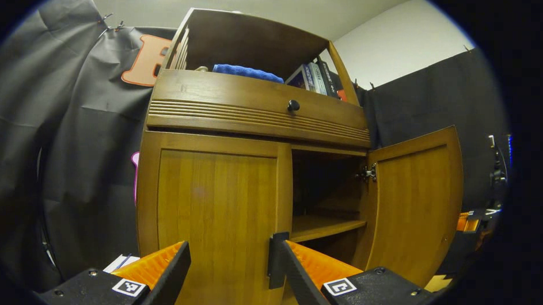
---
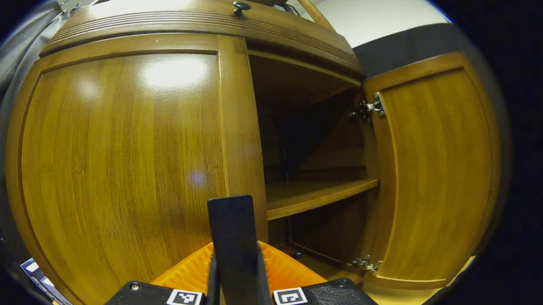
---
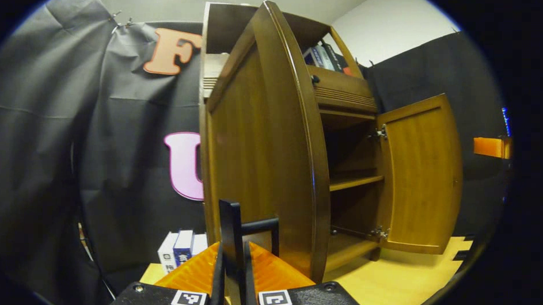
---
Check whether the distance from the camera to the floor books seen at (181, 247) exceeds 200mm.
yes
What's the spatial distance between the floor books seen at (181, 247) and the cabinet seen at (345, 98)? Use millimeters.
590mm
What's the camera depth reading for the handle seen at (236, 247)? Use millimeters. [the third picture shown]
103mm
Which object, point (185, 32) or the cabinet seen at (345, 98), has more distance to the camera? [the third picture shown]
point (185, 32)
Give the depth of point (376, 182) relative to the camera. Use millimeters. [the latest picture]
569mm
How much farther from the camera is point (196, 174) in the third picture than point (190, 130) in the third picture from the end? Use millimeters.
392mm
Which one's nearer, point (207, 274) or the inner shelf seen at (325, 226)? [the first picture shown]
point (207, 274)
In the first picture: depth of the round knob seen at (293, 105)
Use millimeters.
358mm
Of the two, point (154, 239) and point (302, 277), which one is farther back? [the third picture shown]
point (154, 239)
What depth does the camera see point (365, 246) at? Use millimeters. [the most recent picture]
548mm
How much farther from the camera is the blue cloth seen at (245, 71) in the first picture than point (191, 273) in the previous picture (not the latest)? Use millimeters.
306mm
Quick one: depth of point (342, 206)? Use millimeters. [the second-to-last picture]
410mm
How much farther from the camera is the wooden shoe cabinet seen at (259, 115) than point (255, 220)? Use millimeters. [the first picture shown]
48mm
